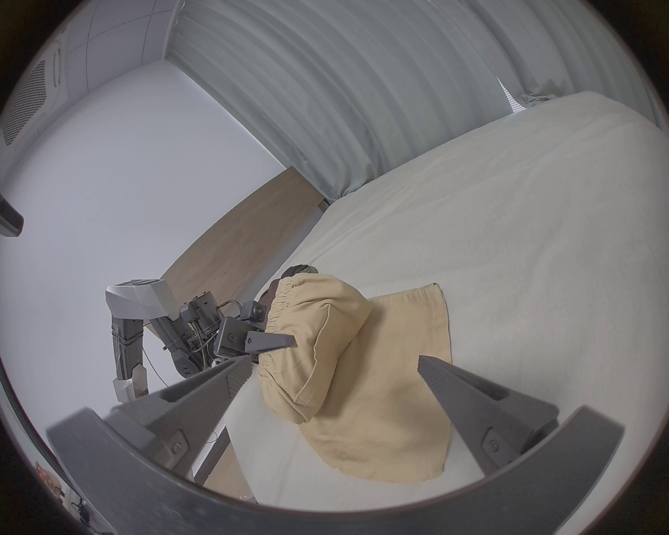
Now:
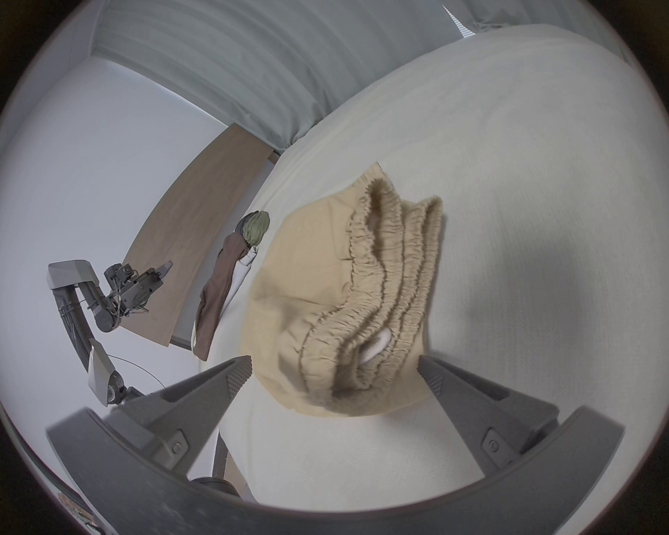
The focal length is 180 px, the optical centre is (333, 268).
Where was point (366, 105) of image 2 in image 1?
[421, 184]
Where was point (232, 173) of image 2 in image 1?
[284, 214]
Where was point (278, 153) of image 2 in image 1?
[328, 202]
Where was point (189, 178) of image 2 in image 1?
[243, 211]
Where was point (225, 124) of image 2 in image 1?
[283, 166]
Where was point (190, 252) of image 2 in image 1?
[231, 280]
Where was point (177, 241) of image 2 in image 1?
[222, 267]
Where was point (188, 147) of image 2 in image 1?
[247, 180]
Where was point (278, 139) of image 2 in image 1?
[330, 189]
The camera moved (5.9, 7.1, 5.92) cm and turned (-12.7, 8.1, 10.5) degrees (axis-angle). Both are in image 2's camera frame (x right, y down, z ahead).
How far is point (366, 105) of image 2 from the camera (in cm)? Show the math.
Match in image 1: (421, 184)
Lens distortion: too large to triangulate
Depth ≈ 46.4 cm
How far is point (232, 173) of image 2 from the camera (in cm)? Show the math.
Match in image 1: (284, 214)
Lens distortion: too large to triangulate
Depth ≈ 101.6 cm
